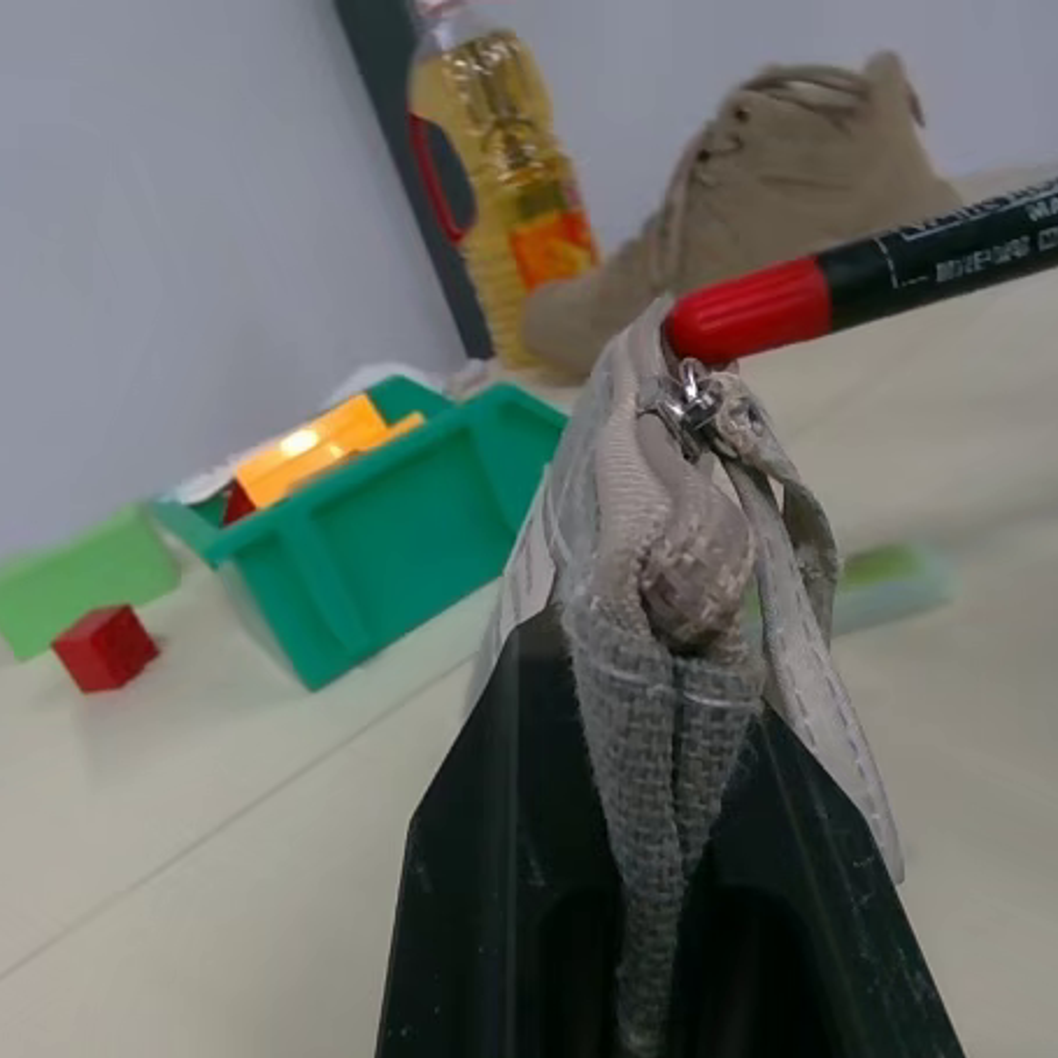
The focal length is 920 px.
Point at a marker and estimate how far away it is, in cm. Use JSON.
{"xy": [1031, 231], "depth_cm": 19.5}
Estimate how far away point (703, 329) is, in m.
0.19
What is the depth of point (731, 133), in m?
0.50
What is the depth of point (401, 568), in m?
0.38
